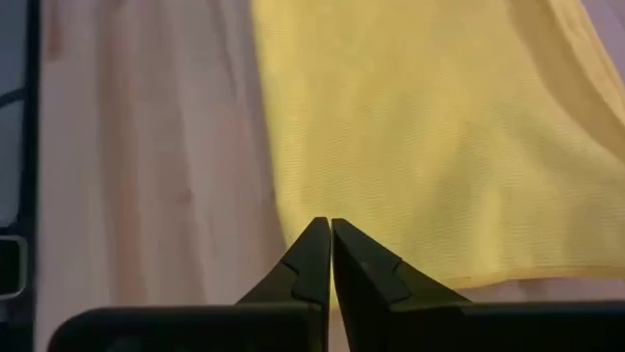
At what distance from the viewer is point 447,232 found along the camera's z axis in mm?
188

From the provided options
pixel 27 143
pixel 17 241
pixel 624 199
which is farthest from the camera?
pixel 27 143

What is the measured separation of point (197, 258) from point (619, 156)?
0.248 metres

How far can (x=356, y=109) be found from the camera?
0.218 m

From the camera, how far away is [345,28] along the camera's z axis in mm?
234

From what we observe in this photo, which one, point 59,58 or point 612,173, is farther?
point 59,58

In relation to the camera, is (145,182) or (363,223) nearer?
(363,223)

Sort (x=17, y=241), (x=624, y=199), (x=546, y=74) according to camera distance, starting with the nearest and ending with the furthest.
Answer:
(x=624, y=199) < (x=546, y=74) < (x=17, y=241)

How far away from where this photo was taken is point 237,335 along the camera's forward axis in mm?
35

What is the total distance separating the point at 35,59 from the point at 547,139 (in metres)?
0.420

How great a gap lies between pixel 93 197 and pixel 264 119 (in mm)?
149

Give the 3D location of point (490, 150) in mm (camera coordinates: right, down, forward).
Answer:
(101, -15, 192)

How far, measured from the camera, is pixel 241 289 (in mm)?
210

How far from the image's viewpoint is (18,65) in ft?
1.037

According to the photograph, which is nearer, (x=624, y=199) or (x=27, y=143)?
(x=624, y=199)

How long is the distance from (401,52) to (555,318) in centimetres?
20.9

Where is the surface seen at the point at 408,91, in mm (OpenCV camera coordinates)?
(60, -53, 212)

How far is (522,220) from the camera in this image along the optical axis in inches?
7.09

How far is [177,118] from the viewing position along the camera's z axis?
0.830ft

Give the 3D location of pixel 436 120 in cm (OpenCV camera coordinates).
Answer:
(7.4, -3.3, 20.3)

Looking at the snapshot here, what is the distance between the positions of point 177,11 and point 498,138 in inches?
10.34

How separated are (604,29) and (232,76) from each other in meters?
0.231

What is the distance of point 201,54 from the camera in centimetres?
26.1
